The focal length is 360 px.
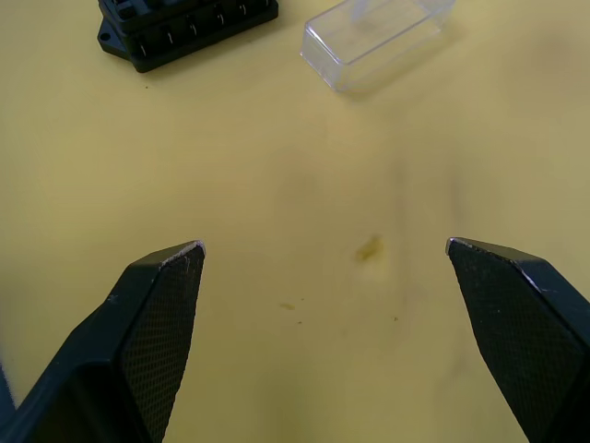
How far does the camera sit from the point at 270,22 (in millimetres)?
218

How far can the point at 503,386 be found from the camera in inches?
3.05

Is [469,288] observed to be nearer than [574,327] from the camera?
No

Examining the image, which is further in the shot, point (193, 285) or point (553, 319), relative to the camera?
point (193, 285)

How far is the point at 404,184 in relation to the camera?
19.4 cm

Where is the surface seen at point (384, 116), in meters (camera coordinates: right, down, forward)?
(0.051, -0.058, 0.205)

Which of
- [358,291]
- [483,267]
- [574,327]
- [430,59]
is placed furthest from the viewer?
[430,59]

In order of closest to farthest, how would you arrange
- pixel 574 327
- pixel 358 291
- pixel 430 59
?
pixel 574 327
pixel 358 291
pixel 430 59

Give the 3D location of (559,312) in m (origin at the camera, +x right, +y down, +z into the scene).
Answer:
(0.045, 0.016, 0.062)

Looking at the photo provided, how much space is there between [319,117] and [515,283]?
0.15 m

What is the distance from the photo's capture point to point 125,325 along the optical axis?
6.0 centimetres

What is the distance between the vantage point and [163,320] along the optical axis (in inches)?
2.81

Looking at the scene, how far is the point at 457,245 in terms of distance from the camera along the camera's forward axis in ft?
0.33

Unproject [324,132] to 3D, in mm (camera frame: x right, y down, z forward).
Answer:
(16, -47, 197)

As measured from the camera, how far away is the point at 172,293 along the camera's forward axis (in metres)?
0.08

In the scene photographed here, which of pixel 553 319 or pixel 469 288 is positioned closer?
pixel 553 319

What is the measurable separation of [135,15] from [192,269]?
0.15 meters

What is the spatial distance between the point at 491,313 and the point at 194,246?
0.07 metres

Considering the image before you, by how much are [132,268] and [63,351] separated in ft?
0.07

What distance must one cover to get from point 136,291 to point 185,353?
0.087 ft

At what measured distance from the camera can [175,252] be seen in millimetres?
87

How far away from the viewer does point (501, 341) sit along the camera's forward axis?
0.256ft
